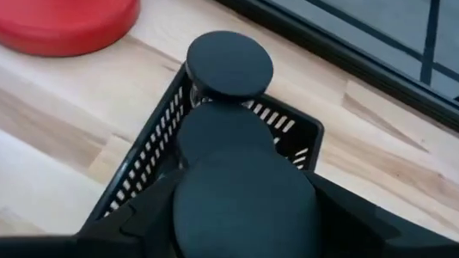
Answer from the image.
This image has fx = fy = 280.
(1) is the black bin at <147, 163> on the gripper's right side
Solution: no
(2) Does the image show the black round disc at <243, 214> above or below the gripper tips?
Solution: Below.
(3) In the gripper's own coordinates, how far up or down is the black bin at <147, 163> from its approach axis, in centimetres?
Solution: Down by 2.6 centimetres.
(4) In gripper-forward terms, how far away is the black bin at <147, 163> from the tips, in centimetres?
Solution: 6.6 centimetres.
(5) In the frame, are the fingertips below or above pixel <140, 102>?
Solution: Below.
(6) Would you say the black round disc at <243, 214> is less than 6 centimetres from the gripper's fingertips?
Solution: yes
